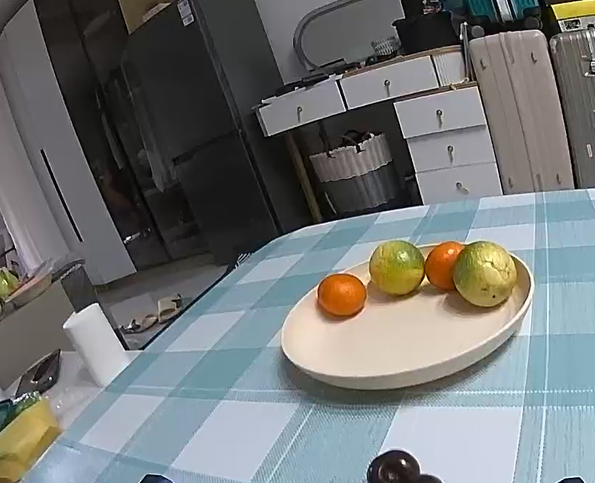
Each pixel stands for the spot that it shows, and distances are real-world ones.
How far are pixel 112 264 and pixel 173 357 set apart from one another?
305.4 cm

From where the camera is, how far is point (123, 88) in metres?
2.543

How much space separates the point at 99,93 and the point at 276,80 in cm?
120.5

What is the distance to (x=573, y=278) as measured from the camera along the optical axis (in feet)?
1.036

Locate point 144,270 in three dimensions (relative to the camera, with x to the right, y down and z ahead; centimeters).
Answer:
(-112.8, 16.2, 315.2)

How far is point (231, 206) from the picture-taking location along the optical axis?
2.357m

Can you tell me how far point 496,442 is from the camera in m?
0.194

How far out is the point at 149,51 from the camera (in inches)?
87.02

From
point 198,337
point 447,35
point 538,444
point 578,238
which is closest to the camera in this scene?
point 538,444

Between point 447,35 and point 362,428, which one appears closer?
point 362,428

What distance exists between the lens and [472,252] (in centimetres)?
31.0

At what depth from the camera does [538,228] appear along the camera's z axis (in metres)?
0.429

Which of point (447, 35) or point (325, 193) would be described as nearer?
point (447, 35)

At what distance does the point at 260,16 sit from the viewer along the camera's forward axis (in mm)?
2312

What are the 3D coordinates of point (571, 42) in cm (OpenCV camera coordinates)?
(93.6, -81.4, 131.0)

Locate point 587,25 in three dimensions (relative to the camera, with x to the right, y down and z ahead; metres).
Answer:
(1.042, -0.943, 1.333)

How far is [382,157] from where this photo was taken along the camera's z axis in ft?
6.412

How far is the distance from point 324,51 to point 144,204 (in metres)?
1.489

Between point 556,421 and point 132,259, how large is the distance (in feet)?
10.642

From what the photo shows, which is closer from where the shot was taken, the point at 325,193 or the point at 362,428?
the point at 362,428

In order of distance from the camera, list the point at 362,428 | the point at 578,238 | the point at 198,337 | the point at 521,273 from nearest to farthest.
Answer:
the point at 362,428, the point at 521,273, the point at 578,238, the point at 198,337

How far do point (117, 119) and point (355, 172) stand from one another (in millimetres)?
1672

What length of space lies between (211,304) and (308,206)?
1.803m
